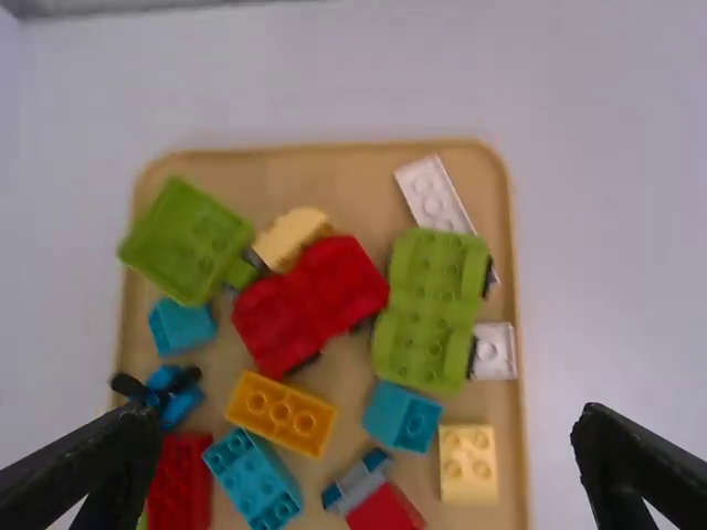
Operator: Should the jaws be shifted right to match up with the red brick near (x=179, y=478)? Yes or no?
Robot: no
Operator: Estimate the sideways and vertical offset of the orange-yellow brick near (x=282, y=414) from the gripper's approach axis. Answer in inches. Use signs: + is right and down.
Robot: [-2.0, 4.8]
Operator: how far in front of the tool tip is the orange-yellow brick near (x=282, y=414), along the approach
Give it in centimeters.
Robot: 12.7
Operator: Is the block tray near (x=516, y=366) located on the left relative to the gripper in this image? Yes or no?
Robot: no
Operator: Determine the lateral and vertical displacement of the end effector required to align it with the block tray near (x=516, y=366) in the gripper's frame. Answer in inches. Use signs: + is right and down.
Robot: [3.7, 3.9]
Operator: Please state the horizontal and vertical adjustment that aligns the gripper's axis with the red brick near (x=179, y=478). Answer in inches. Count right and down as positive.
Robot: [-4.5, 6.3]
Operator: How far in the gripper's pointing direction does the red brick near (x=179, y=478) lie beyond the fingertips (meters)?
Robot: 0.110
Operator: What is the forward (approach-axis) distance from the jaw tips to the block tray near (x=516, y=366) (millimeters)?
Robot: 142
